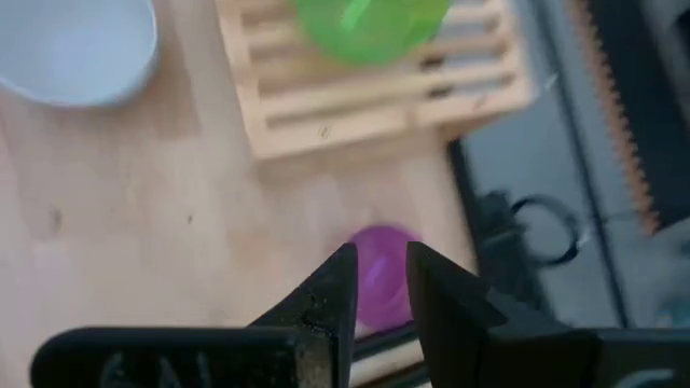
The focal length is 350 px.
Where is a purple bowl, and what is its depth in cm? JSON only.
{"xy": [380, 240], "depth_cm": 43.2}
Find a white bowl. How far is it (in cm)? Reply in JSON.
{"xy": [78, 43], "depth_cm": 35.8}
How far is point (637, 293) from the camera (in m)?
1.549
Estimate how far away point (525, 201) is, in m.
1.449
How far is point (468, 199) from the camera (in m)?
0.462
